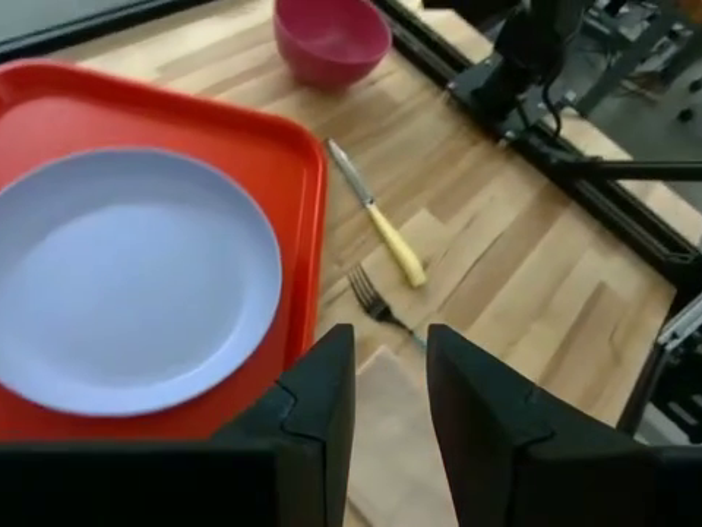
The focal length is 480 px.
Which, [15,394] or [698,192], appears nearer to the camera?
[15,394]

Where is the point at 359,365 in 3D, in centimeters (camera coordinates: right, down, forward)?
(0.7, 9.7, 45.1)

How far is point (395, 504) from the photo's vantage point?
395mm

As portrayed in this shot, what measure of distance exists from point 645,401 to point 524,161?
1.135 ft

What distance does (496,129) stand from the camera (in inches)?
26.13

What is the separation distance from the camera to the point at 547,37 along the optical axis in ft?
1.867

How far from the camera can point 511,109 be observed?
66.3 cm

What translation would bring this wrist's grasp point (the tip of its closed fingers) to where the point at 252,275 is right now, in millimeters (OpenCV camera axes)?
(-103, -8, 337)

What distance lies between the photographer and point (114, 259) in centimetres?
42.2

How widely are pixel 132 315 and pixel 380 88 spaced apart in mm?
445

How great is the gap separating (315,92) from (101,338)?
39.5cm

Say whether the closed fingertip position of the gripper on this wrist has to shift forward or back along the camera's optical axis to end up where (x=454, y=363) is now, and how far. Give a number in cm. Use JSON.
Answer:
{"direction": "back", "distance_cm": 2.6}

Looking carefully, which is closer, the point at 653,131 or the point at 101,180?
the point at 101,180

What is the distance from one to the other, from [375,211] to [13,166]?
0.360 m

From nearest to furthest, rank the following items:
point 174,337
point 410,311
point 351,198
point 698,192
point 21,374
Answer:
point 21,374
point 174,337
point 410,311
point 351,198
point 698,192

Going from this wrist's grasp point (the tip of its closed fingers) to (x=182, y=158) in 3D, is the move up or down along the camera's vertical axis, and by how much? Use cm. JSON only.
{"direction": "up", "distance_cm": 12.1}

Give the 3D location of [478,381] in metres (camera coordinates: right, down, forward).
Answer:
(0.021, 0.019, 0.076)

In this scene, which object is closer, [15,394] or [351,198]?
[15,394]

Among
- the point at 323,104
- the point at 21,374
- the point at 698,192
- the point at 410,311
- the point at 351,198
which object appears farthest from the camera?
the point at 698,192

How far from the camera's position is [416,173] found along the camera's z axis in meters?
0.599

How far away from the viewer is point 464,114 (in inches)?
26.96

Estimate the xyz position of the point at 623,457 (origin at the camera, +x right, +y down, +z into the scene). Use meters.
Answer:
(0.024, 0.017, 0.040)

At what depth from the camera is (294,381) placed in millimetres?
76

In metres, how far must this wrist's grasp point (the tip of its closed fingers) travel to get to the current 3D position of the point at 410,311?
0.394

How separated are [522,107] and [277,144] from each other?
13.79 inches

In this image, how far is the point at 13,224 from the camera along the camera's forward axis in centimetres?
39.7

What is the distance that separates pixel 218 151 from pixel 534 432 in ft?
1.685
